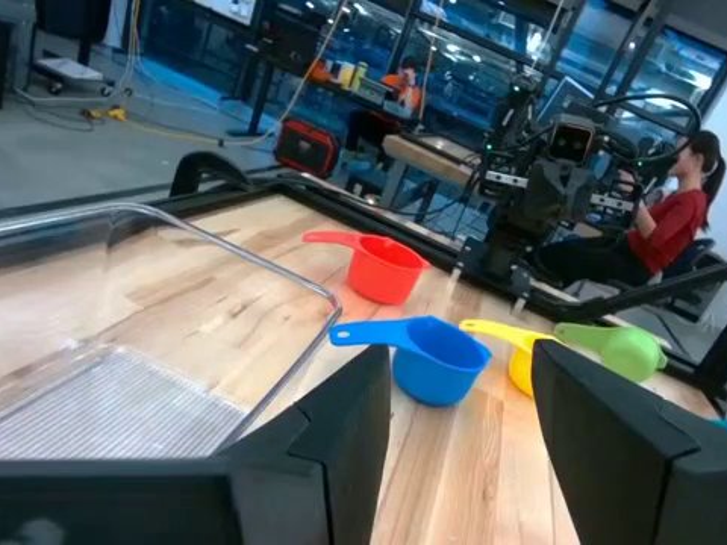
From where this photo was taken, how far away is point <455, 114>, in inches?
153.5

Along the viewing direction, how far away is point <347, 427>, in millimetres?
67

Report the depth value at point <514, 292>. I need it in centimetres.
72.2

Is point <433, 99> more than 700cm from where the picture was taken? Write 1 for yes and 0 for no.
0

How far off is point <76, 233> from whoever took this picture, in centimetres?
45.2

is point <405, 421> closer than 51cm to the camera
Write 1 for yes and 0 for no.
1

